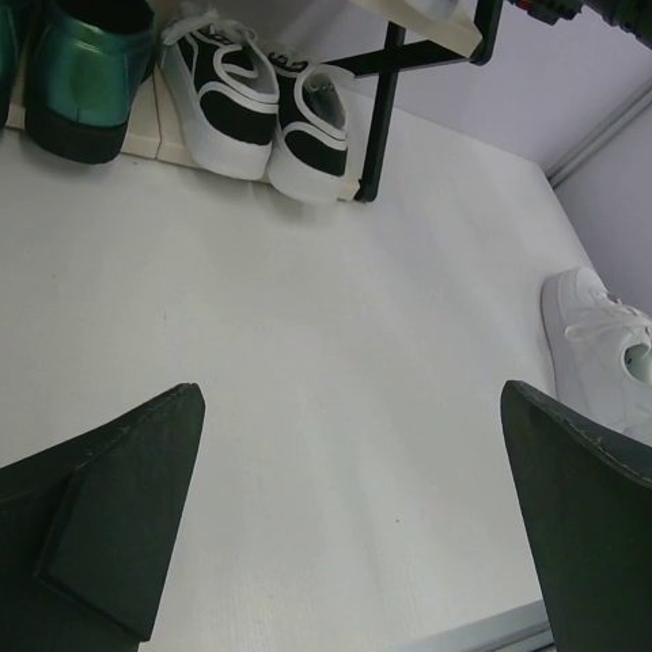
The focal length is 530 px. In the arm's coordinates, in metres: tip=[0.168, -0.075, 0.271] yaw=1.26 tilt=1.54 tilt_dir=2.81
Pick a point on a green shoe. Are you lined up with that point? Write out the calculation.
Green shoe: at (90, 61)
Going straight down, the gripper lands at: (139, 579)
Gap right in the image ≈ -0.138 m
Gap up in the image ≈ 0.300 m
Image right, in the arm's axes = (cos(yaw), sin(yaw)) = (cos(1.26), sin(1.26)) = (0.306, 0.952)
Image up, in the arm's axes = (-sin(yaw), cos(yaw)) = (-0.952, 0.306)
Move = gap right * image right + gap up * image up = -0.138 * (0.306, 0.952) + 0.300 * (-0.952, 0.306) = (-0.328, -0.040) m
Goal = tip + move = (0.168, -0.075) + (-0.328, -0.040) = (-0.160, -0.115) m
Distance to move = sqrt((-0.328)^2 + (-0.040)^2) = 0.330 m
Lined up (within 0.02 m)? 0.330 >= 0.02, so no
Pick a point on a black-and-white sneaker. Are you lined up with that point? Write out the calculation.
Black-and-white sneaker: at (220, 78)
Going straight down, the gripper lands at: (139, 579)
Gap right in the image ≈ -0.051 m, ignoring height (the point only appears right of the landing spot because of the viewpoint)
Gap up in the image ≈ 0.377 m
Image right, in the arm's axes = (cos(yaw), sin(yaw)) = (cos(1.26), sin(1.26)) = (0.306, 0.952)
Image up, in the arm's axes = (-sin(yaw), cos(yaw)) = (-0.952, 0.306)
Move = gap right * image right + gap up * image up = -0.051 * (0.306, 0.952) + 0.377 * (-0.952, 0.306) = (-0.375, 0.067) m
Goal = tip + move = (0.168, -0.075) + (-0.375, 0.067) = (-0.207, -0.008) m
Distance to move = sqrt((-0.375)^2 + 0.067^2) = 0.381 m
Lined up (within 0.02 m)? 0.381 >= 0.02, so no
